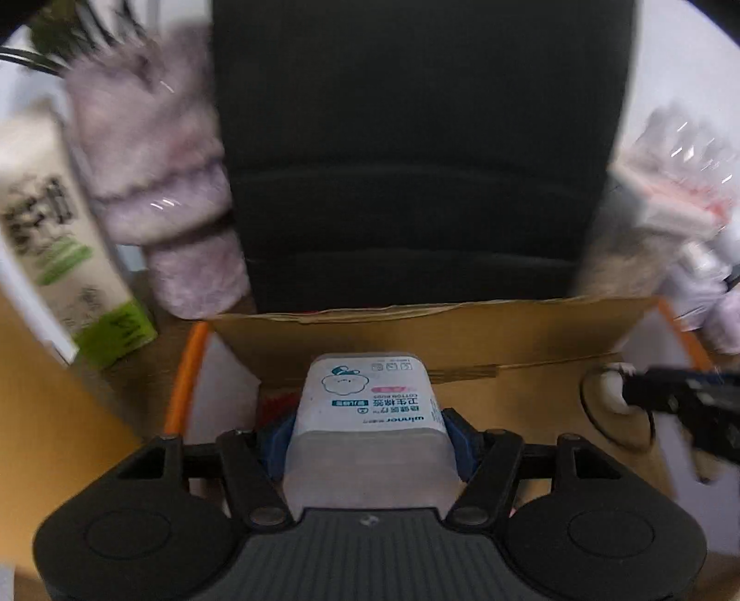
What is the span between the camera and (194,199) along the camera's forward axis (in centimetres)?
18.6

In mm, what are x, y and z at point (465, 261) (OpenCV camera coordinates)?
(66, -49, 228)

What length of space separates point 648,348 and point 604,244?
0.295 ft

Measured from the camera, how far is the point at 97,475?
0.395 feet

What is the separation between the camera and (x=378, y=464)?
4.20 inches

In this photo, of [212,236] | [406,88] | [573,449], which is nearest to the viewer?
[573,449]

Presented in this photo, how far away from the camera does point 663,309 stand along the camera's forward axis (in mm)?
191

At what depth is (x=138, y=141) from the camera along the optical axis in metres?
0.143

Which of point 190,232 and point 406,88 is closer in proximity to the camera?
point 406,88

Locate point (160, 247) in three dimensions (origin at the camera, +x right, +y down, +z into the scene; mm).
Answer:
(-153, -62, 213)

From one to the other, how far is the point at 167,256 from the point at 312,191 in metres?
0.123

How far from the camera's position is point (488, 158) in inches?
6.83

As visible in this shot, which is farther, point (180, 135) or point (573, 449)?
point (180, 135)

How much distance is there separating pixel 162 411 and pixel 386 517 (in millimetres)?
219

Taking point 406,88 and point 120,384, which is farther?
point 120,384

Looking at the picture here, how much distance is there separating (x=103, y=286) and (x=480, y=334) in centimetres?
27.0

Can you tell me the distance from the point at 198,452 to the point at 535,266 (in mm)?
237

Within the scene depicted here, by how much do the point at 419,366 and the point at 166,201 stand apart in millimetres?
182

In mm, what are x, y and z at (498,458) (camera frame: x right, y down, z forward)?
(33, 32, 80)

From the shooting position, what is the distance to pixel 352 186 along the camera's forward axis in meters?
0.191

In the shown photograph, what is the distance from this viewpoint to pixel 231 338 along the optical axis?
0.184 metres

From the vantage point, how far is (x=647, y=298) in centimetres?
19.3

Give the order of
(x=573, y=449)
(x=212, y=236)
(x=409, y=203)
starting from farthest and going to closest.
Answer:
(x=212, y=236), (x=409, y=203), (x=573, y=449)
